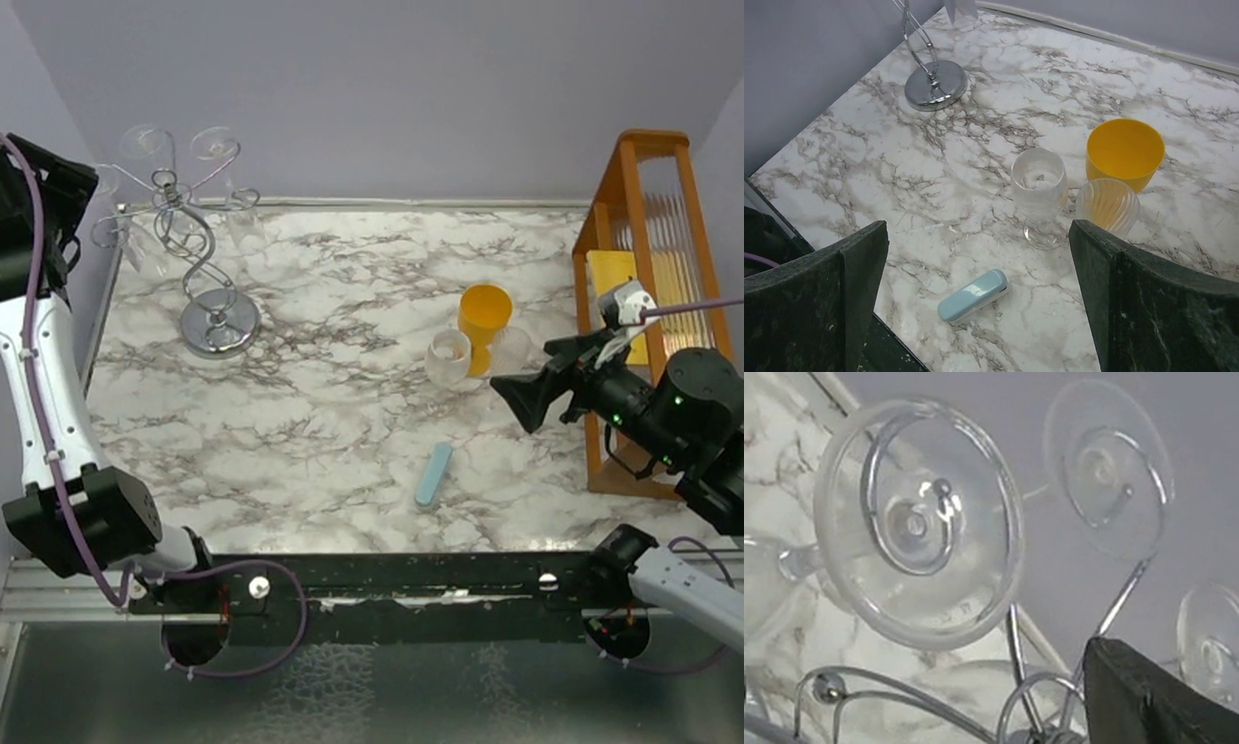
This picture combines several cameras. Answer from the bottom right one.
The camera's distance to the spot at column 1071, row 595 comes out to 71.3 centimetres.
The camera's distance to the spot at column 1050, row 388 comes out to 55.3 centimetres.
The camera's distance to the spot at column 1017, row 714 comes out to 24.9 centimetres.
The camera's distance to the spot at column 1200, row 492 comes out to 56.7 centimetres.
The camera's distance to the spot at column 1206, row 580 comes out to 62.8 centimetres.
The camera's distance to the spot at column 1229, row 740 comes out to 9.2 centimetres.
